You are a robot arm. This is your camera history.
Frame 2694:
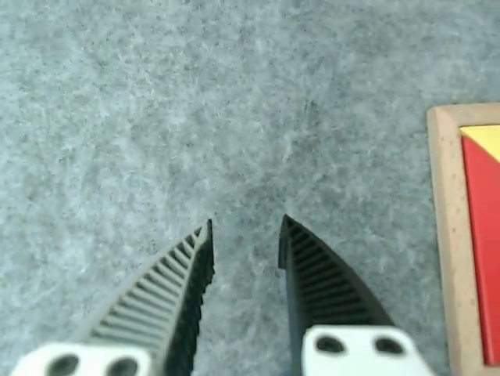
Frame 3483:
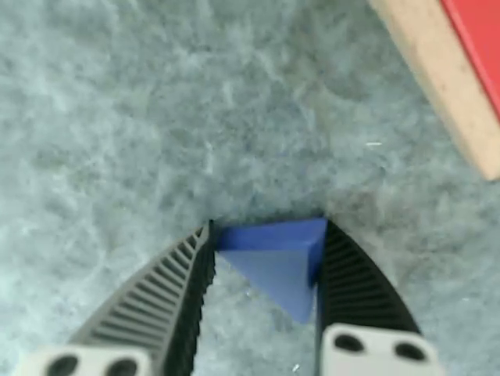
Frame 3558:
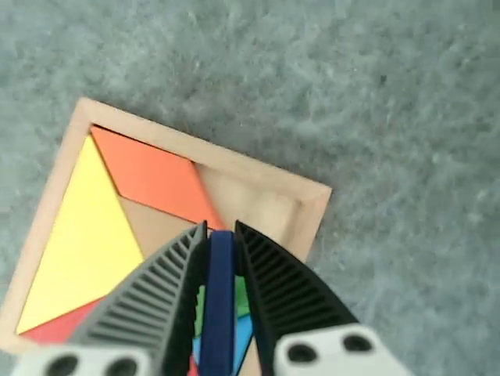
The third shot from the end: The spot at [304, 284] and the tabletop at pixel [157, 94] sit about 10.6 centimetres from each other.
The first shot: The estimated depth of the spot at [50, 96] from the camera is 15.9 centimetres.
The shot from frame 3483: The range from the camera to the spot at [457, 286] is 13.1 centimetres.
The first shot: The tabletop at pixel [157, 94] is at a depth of 15.9 centimetres.
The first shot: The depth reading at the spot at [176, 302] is 8.8 centimetres.
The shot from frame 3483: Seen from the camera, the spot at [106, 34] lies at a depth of 8.4 centimetres.
